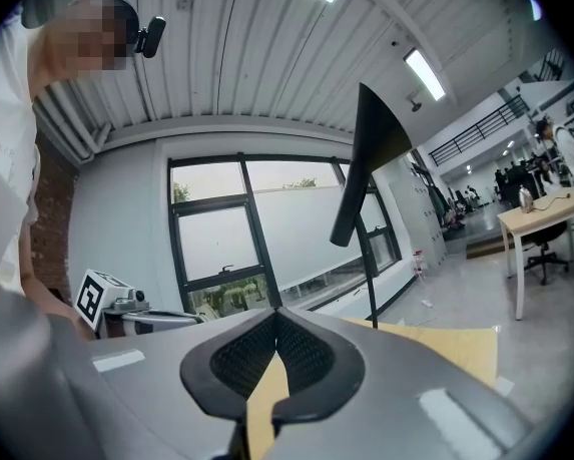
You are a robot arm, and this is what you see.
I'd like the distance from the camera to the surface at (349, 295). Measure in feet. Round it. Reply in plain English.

6ft from the camera.

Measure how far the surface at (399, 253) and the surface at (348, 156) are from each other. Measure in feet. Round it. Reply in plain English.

Just about 7ft.

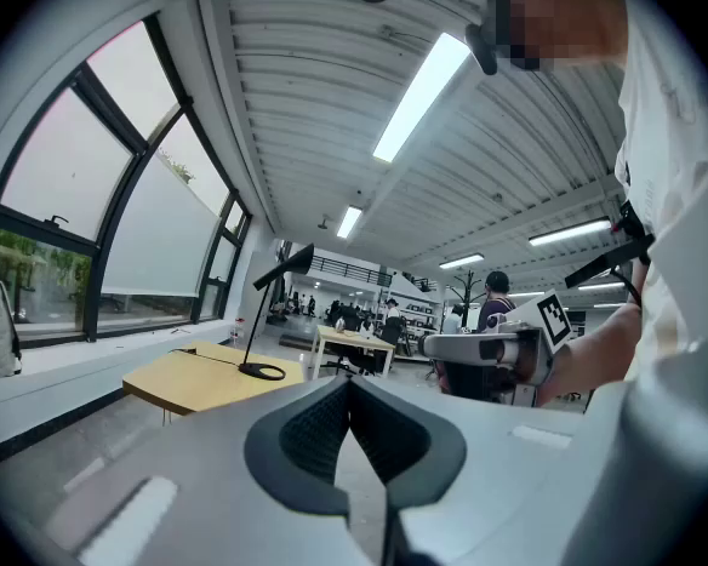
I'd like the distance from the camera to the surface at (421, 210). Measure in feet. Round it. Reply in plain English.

9ft from the camera.

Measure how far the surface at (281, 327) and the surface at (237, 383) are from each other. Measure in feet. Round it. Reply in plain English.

Just about 14ft.

